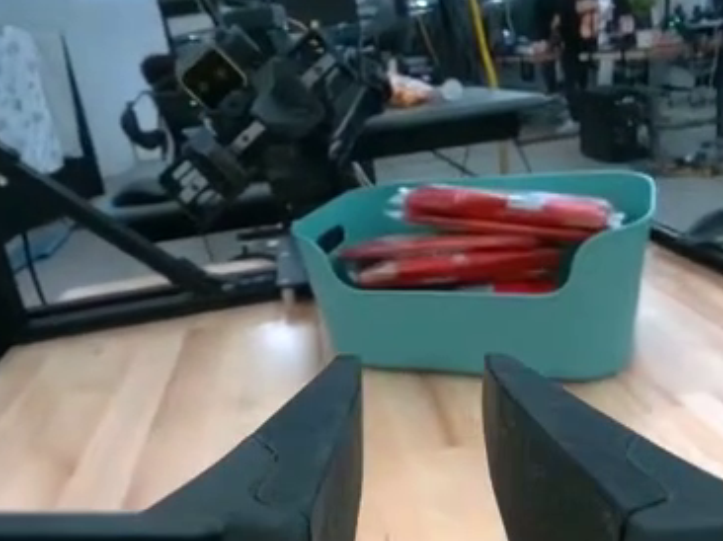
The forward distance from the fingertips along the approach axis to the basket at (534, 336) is 12.0 in.
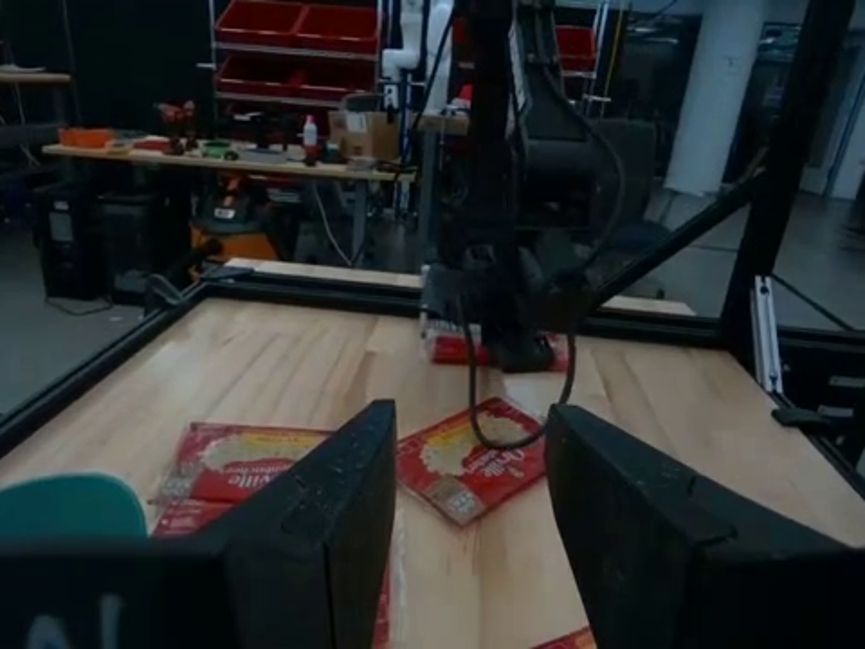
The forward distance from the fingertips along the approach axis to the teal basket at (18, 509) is 5.0 in.
